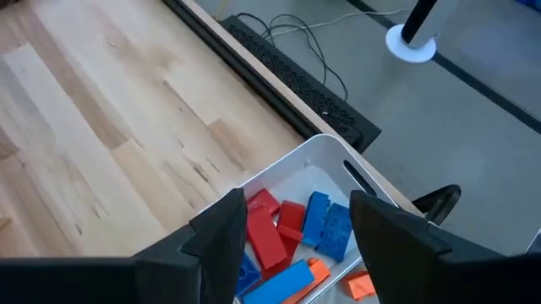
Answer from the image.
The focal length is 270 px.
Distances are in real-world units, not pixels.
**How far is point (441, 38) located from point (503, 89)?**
18.1 inches

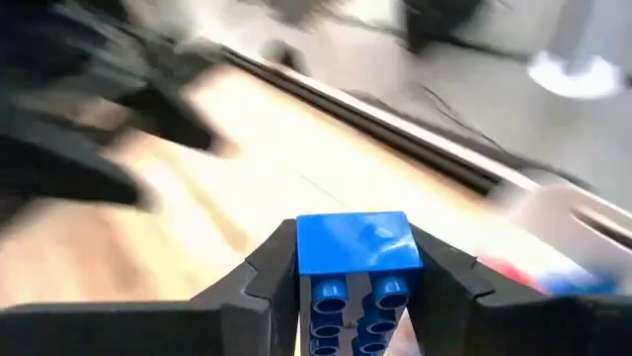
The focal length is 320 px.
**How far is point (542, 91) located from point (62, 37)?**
69.5 inches

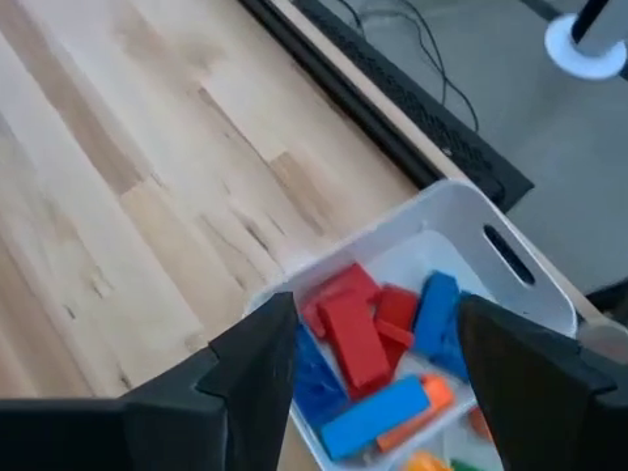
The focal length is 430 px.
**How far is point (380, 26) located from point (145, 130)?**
55.7 inches

